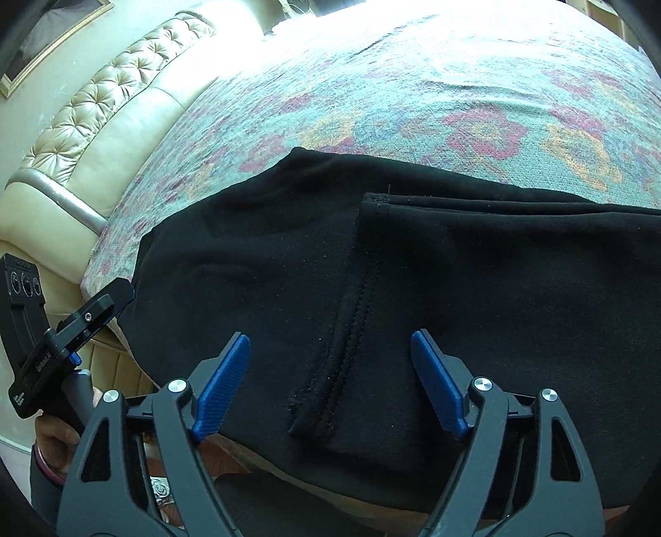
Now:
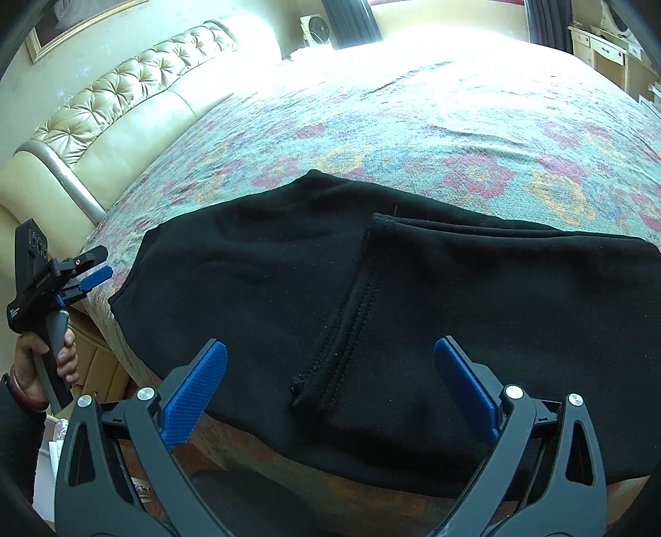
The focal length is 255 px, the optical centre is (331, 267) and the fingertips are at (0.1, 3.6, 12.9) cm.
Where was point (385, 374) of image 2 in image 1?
[389, 391]
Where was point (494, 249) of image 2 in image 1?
[509, 232]
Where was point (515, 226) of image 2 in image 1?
[535, 197]
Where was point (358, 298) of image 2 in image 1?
[354, 300]
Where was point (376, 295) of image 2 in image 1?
[374, 293]
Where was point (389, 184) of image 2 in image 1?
[385, 152]
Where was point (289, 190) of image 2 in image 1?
[272, 175]
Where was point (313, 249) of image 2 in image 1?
[303, 241]
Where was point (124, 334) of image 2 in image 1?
[131, 350]
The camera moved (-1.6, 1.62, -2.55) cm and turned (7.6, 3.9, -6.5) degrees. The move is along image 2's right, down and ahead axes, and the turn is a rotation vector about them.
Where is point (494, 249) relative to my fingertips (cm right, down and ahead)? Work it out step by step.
Match in image 1: (509, 232)
Lens distortion: large, but it mostly cancels out here
Corrected for the turn = (509, 232) rotated by (-7.6, -3.9, 6.5) degrees = (484, 285)
Shift in y = 285 − 249 = 36 px
Pixels from centre = 285 − 267 = 18 px
Depth = (focal length × move down − pixels from centre × move ahead) ÷ shift = (255 × 1.62 − 18 × (-2.55)) ÷ 36 = (413.1 − (-45.9)) ÷ 36 = 459 ÷ 36 = 12.8 cm
Right of the camera ≈ 9.6 cm
Down from the camera ≈ -1.1 cm
From the fingertips = (right, down, depth) − fingertips = (9.6, -1.1, 12.8) − (0.1, 3.6, 12.9) = (9.5, -4.7, -0.1) cm
Between the fingers? no
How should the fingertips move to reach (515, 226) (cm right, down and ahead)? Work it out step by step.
Match in image 1: (535, 197)
Lens distortion: large, but it mostly cancels out here
Corrected for the turn = (535, 197) rotated by (-7.6, -3.9, 6.5) degrees = (508, 255)
Shift in y = 255 − 226 = 29 px
Pixels from centre = 255 − 267 = -12 px
Depth = (focal length × move down − pixels from centre × move ahead) ÷ shift = (255 × 1.62 − (-12) × (-2.55)) ÷ 29 = (413.1 − 30.6) ÷ 29 = 382.5 ÷ 29 = 13.2 cm
Right of the camera ≈ 11.9 cm
Down from the camera ≈ -2.7 cm
From the fingertips = (right, down, depth) − fingertips = (11.9, -2.7, 13.2) − (0.1, 3.6, 12.9) = (11.8, -6.3, 0.3) cm
Between the fingers? no
